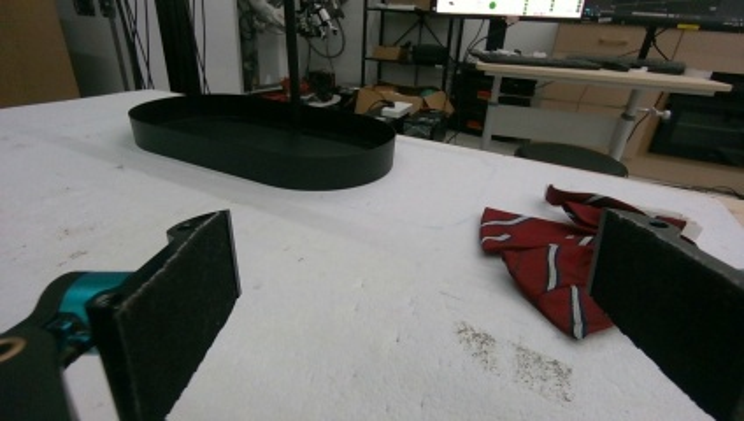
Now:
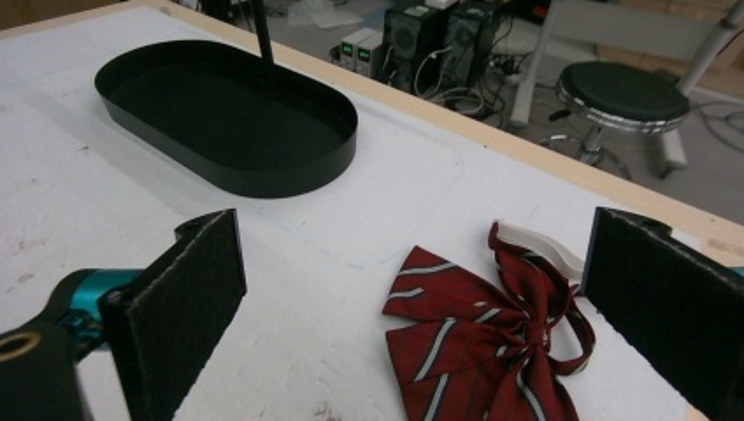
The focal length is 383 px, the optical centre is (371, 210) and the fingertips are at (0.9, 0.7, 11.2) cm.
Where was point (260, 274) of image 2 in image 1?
[342, 238]
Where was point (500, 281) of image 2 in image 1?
[576, 223]
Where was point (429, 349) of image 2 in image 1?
[547, 267]
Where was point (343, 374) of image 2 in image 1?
[467, 300]
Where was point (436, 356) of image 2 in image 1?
[557, 272]
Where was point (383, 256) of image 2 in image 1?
[458, 220]
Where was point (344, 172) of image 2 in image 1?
[388, 174]
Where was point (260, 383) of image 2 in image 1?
[384, 314]
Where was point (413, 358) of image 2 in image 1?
[537, 274]
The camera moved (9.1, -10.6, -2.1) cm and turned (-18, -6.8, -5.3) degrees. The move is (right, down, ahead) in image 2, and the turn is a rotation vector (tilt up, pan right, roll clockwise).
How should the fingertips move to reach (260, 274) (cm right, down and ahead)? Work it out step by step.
In image 1: (342, 238)
Lens distortion: small
Without the rotation = (342, 238) rotated by (18, 6.8, 5.3) degrees = (391, 115)
Parallax in y = 115 − 274 = -159 px
Pixels from centre = 115 − 210 = -95 px
Depth = (focal length × move down − pixels from centre × move ahead) / parallax = (383 × (-10.6) − (-95) × (-2.1)) / (-159) = (-4059.8 − 199.5) / (-159) = -4259.3 / (-159) = 26.8 cm
Right of the camera = (x − centre x) × depth / focal length = (260 − 371) × 26.8 / 383 = -7.8 cm
Down from the camera = (y − centre y) × depth / focal length = (274 − 210) × 26.8 / 383 = 4.5 cm
From the fingertips = (right, down, depth) − fingertips = (-7.8, 4.5, 26.8) − (0.9, 0.7, 11.2) = (-8.7, 3.8, 15.6) cm
Between the fingers? no
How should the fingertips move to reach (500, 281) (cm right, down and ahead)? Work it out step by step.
In image 1: (576, 223)
Lens distortion: small
Without the rotation = (576, 223) rotated by (18, 6.8, 5.3) degrees = (651, 120)
Parallax in y = 120 − 281 = -161 px
Pixels from centre = 120 − 210 = -90 px
Depth = (focal length × move down − pixels from centre × move ahead) / parallax = (383 × (-10.6) − (-90) × (-2.1)) / (-161) = (-4059.8 − 189) / (-161) = -4248.8 / (-161) = 26.4 cm
Right of the camera ≈ 9.0 cm
Down from the camera ≈ 5.0 cm
From the fingertips = (right, down, depth) − fingertips = (9.0, 5.0, 26.4) − (0.9, 0.7, 11.2) = (8.1, 4.3, 15.2) cm
Between the fingers? no
